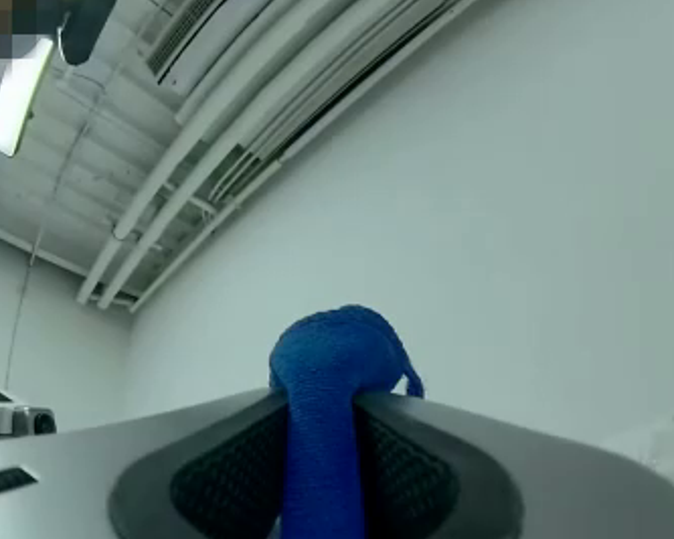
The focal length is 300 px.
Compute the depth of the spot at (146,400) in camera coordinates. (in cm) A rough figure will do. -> The depth is 165 cm.
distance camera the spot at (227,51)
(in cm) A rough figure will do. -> The depth is 110 cm.
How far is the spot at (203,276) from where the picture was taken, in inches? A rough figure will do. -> Close to 67 in.
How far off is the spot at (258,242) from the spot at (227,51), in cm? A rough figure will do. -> About 90 cm apart.
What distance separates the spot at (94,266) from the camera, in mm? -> I'd estimate 1792 mm.
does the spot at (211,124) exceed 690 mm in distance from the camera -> Yes
